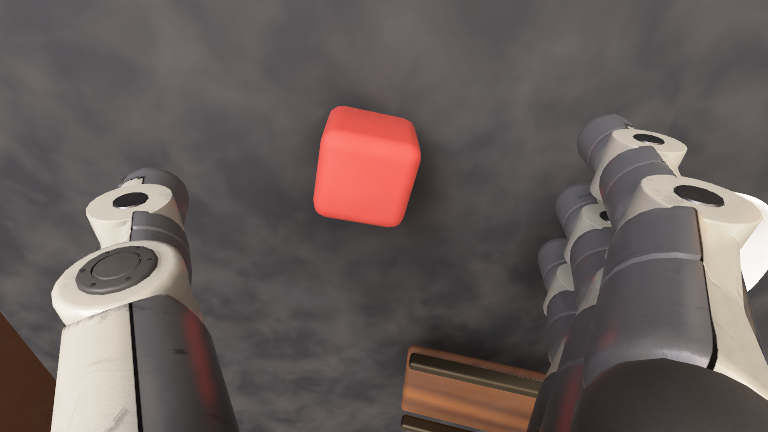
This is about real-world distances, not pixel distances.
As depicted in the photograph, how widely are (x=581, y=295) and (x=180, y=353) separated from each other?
4.42 inches

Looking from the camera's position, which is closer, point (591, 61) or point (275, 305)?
point (591, 61)

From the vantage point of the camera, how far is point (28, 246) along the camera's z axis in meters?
0.258

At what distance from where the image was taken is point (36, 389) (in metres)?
0.902

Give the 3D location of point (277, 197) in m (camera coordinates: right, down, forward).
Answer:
(-0.071, -0.012, 0.240)

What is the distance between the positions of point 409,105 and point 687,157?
0.181 m

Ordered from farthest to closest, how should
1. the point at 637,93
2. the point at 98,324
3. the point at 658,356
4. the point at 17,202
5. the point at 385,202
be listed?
the point at 17,202
the point at 637,93
the point at 385,202
the point at 98,324
the point at 658,356

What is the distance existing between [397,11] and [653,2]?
128 millimetres

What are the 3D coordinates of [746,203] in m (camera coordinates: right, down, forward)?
(0.081, -0.003, 0.081)

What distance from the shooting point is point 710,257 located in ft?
0.220

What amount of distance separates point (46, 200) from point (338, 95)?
0.207m

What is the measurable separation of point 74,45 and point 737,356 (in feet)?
0.889

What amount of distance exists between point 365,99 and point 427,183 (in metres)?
0.067

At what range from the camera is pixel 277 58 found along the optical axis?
19.2 centimetres

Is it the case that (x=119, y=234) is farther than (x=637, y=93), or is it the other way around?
(x=637, y=93)

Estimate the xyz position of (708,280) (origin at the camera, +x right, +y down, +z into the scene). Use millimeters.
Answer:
(54, 11, 60)

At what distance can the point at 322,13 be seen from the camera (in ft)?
0.594

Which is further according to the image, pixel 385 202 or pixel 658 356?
pixel 385 202

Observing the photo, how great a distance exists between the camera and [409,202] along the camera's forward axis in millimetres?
244

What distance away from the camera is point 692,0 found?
0.181 metres

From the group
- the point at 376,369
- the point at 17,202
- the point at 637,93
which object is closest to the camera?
the point at 637,93

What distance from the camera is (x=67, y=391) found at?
6.9 cm

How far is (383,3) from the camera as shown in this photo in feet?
0.587
